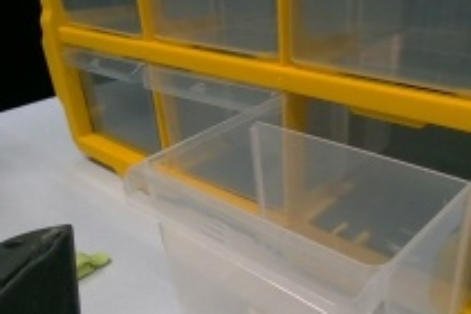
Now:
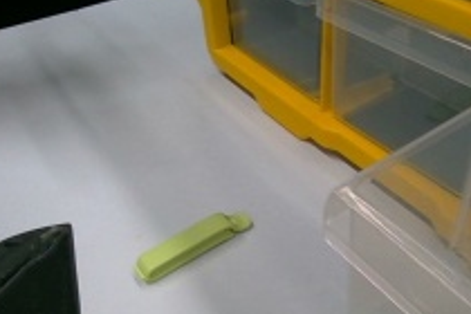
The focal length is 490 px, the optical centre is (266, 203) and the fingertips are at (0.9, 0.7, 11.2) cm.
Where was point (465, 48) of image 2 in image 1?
[241, 87]
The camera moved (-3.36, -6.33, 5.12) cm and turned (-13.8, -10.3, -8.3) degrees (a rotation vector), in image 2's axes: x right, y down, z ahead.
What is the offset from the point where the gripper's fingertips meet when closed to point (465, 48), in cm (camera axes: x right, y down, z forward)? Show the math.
Same point in image 1: (241, 87)
Lens distortion: small
With the camera's turn undone = (241, 87) rotated by (13.8, 10.3, 8.3) degrees = (360, -46)
Shift in x = 360 - 465 = -105 px
Pixels from centre = 360 - 266 = 94 px
Depth = (focal length * move right - pixels from centre * move ahead) / shift = (490 * (-3.36) - 94 * 5.12) / (-105) = (-1646.4 - 481.28) / (-105) = -2127.68 / (-105) = 20.3 cm
Right of the camera = (x - centre x) * depth / focal length = (465 - 266) * 20.3 / 490 = 8.2 cm
Down from the camera = (y - centre y) * depth / focal length = (48 - 203) * 20.3 / 490 = -6.4 cm
Offset = (right, down, depth) - fingertips = (8.2, -6.4, 20.3) - (0.9, 0.7, 11.2) = (7.3, -7.1, 9.1) cm
Would closing now pinch that exact spot? no
